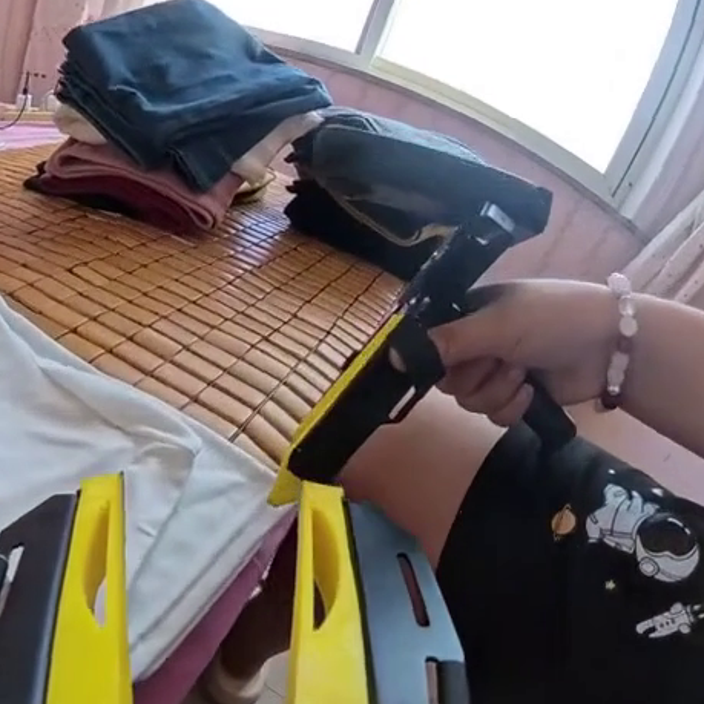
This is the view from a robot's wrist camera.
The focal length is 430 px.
Please estimate how far the spot at [137, 121] lies from the spot at [282, 344]. Answer in metres. Leave out the unit.
Answer: 0.308
How far back from the lens is the spot at [137, 121] in metres? Leave out the unit.
Answer: 0.421
In this image, which is closer: the spot at [149, 341] or the spot at [321, 511]?
Answer: spot at [321, 511]
Let me know the depth of the spot at [362, 586]. Answer in metres. Leave out the unit.
Answer: 0.081
What's the range from the camera to the spot at [282, 344] in metres? Leave out the unit.
Answer: 0.389
what's the real distance the spot at [149, 341] to the spot at [321, 511]
Answer in metres. Leave out the unit.
Answer: 0.261
What's the z-distance of the spot at [606, 543] from the camera in metres? Leave out the unit.
Answer: 0.197
